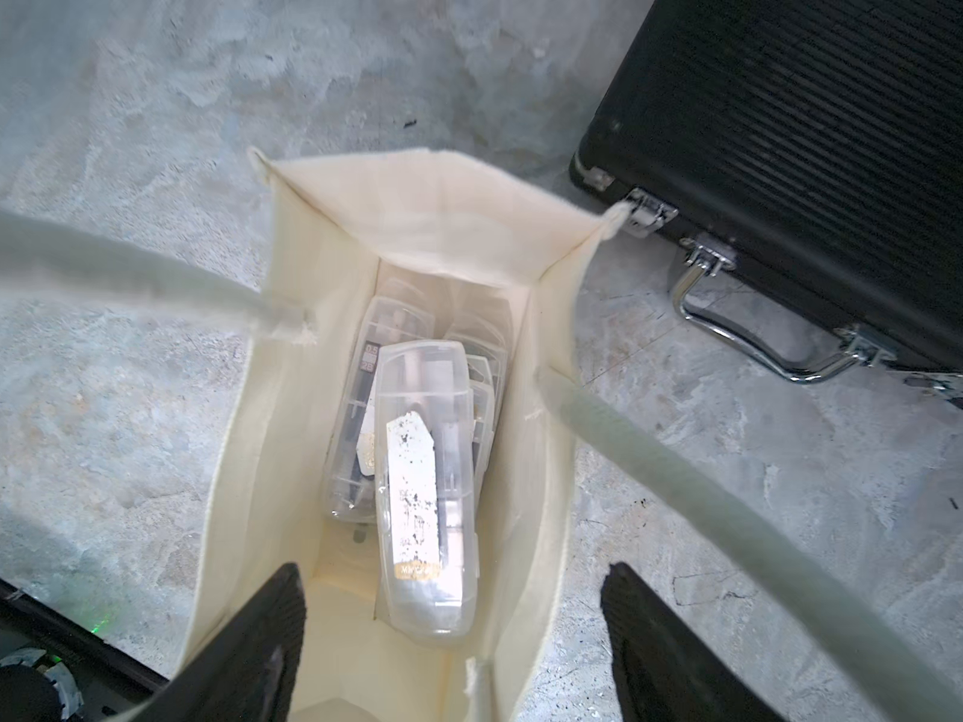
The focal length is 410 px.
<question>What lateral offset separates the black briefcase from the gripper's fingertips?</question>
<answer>Right by 18.8 centimetres</answer>
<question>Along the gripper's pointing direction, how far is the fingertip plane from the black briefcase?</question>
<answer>About 18.2 centimetres</answer>
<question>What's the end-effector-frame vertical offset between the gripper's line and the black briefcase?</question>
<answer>Up by 9.0 centimetres</answer>
